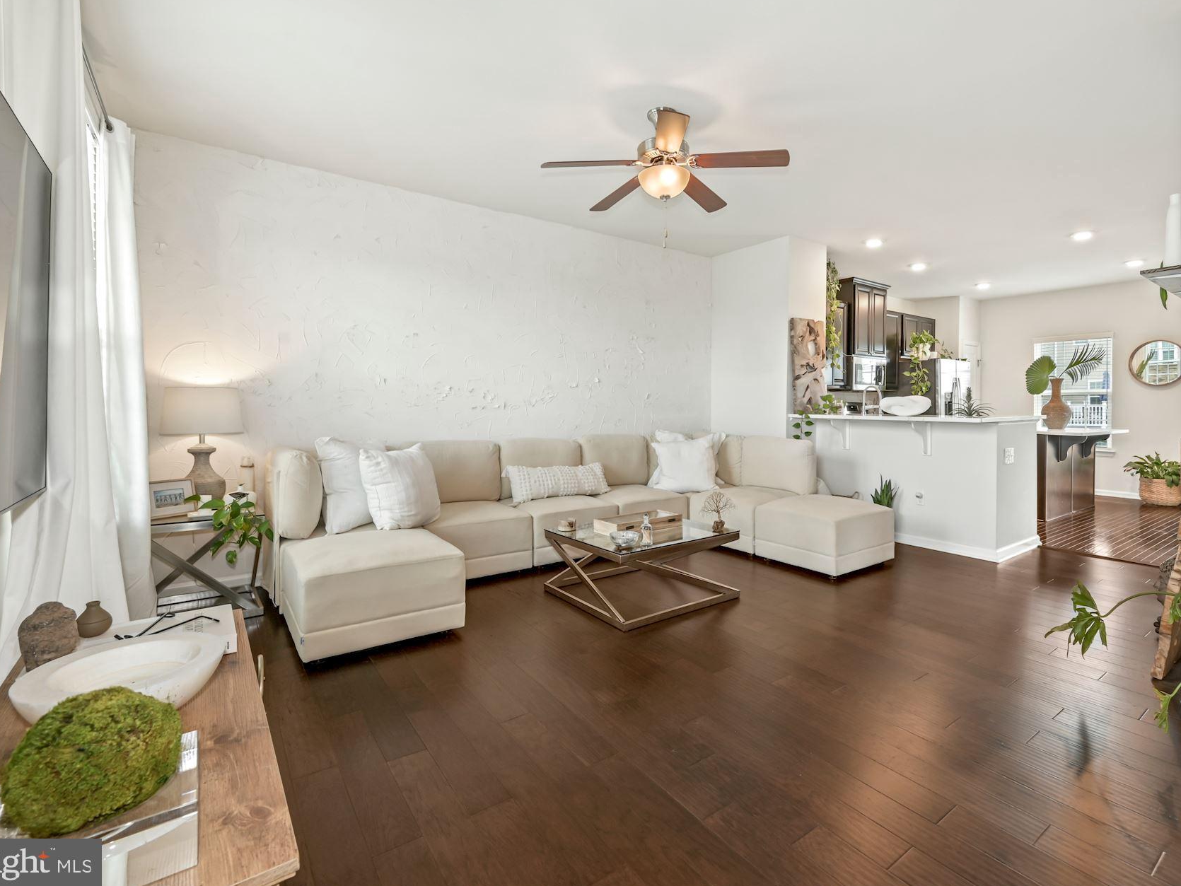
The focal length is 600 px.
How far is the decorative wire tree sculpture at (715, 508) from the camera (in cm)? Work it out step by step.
Edges: (718, 489), (718, 533)
True span ≈ 31.6 cm
Span in pixels = 533 - 489 = 44 px
Distance = focal length * true span / span in pixels = 600 * 31.6 / 44 = 430.9 cm
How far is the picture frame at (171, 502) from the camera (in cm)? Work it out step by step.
Edges: (149, 495), (193, 495)
True span ≈ 22.7 cm
Span in pixels = 193 - 149 = 44 px
Distance = focal length * true span / span in pixels = 600 * 22.7 / 44 = 309.5 cm
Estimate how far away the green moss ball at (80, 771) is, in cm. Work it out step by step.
Edges: (0, 794), (181, 719)
True span ≈ 26.1 cm
Span in pixels = sqrt((181 - 0)^2 + (794 - 719)^2) = 196 px
Distance = focal length * true span / span in pixels = 600 * 26.1 / 196 = 79.9 cm
